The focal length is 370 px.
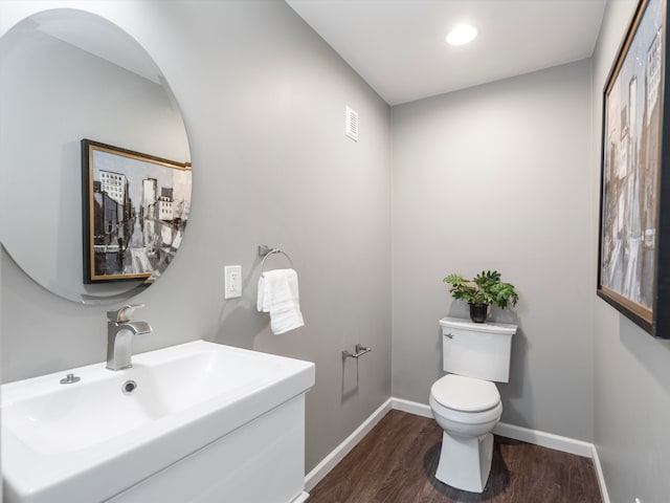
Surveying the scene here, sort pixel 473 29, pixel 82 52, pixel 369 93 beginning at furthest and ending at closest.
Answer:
pixel 369 93, pixel 473 29, pixel 82 52

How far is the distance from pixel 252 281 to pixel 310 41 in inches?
52.1

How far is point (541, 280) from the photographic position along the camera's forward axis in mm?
2383

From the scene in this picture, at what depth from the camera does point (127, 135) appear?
1.14 meters

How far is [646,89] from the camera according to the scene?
3.21ft

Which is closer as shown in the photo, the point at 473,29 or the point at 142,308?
the point at 142,308

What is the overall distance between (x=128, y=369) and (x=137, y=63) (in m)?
0.92

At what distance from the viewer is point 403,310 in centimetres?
287

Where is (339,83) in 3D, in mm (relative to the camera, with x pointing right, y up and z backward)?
(28, 1014, -2236)

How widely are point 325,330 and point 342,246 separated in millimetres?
513

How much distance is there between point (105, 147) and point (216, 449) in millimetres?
883

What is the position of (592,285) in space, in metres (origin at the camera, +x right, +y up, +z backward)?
(1.55, -0.20, -2.23)

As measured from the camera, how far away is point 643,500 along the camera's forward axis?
43.9 inches

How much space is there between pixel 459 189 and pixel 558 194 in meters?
0.62

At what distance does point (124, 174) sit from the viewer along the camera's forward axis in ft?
3.70

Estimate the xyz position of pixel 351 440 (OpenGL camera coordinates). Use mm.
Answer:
(100, -1168, -2291)

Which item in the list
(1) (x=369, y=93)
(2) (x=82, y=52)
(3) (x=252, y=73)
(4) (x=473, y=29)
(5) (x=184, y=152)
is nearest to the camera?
(2) (x=82, y=52)

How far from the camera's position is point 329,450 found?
6.83 ft

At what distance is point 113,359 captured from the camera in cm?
101

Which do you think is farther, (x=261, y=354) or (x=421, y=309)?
(x=421, y=309)

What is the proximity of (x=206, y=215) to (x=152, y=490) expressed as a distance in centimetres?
94

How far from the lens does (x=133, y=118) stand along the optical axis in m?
1.16
